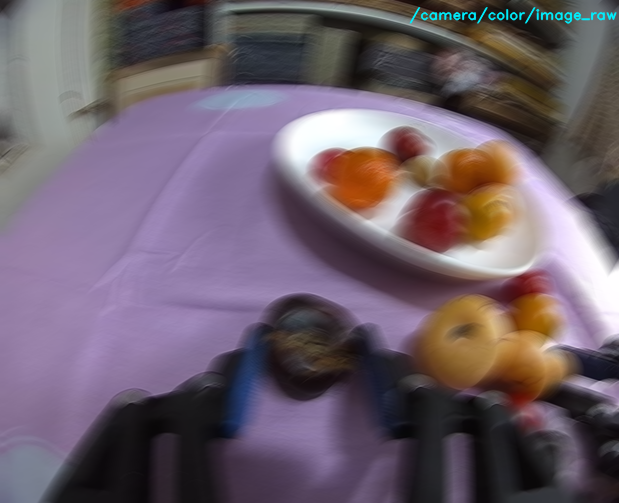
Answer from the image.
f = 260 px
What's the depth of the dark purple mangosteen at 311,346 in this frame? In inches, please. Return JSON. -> {"answer_in": 4.2}
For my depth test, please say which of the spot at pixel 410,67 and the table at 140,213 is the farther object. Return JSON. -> {"answer": "spot at pixel 410,67"}
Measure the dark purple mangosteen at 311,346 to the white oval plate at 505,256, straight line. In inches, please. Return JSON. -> {"answer_in": 6.8}
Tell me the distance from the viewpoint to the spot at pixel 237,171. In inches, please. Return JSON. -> {"answer_in": 9.2}
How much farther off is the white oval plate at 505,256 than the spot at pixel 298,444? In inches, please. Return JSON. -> {"answer_in": 3.1}
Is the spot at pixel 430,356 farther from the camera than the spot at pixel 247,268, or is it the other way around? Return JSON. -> {"answer": "spot at pixel 247,268"}
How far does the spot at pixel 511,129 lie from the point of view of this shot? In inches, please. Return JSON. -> {"answer_in": 40.5}
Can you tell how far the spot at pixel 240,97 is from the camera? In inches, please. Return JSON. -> {"answer_in": 17.0}
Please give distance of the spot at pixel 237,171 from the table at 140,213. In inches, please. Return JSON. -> {"answer_in": 3.8}
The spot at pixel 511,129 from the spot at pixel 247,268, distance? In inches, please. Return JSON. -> {"answer_in": 63.1}
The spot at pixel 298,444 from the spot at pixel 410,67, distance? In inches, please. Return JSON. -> {"answer_in": 55.4}
